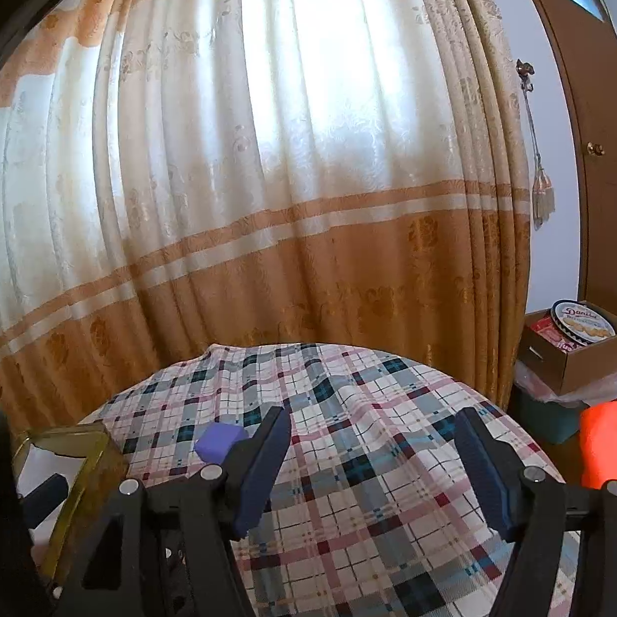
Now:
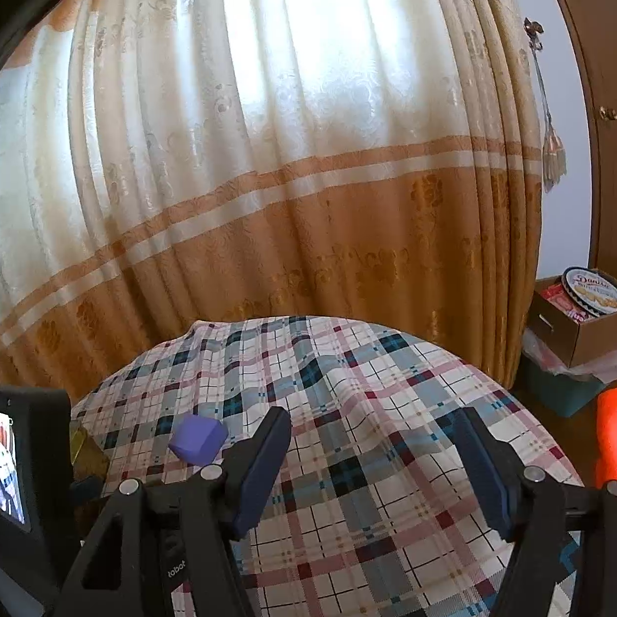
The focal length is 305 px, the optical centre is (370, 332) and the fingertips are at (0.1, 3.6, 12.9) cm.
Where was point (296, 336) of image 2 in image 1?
[308, 360]
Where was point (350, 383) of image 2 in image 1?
[359, 397]
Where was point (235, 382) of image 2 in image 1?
[254, 397]
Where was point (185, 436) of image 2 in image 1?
[208, 442]
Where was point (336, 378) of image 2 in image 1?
[346, 393]
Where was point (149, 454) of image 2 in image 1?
[171, 458]
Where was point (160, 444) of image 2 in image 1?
[182, 449]
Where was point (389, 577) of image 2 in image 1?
[397, 547]
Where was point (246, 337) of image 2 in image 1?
[261, 360]
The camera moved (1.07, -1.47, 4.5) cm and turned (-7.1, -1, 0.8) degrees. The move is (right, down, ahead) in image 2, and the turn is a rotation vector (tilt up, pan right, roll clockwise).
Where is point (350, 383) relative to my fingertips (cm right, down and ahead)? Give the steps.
Match in image 1: (359, 397)
Lens distortion: too large to triangulate
Depth by eye ≈ 23.4 cm
Right of the camera = (x - centre x) * depth / focal length = (350 - 370) * 23.4 / 305 = -1.5 cm
Down from the camera = (y - centre y) * depth / focal length = (383 - 332) * 23.4 / 305 = 3.9 cm
From the fingertips = (right, down, depth) - fingertips = (-1.5, 3.9, 23.4) - (0.1, 3.6, 12.9) = (-1.6, 0.3, 10.5) cm
Between the fingers? no
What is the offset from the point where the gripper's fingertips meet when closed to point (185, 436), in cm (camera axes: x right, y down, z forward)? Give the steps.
Match in image 1: (208, 442)
Lens distortion: too large to triangulate
Depth by eye ≈ 20.0 cm
Right of the camera ≈ -14.8 cm
Down from the camera ≈ 8.2 cm
From the fingertips = (right, down, depth) - fingertips = (-14.8, 8.2, 20.0) - (0.1, 3.6, 12.9) = (-14.9, 4.6, 7.1) cm
Between the fingers? no
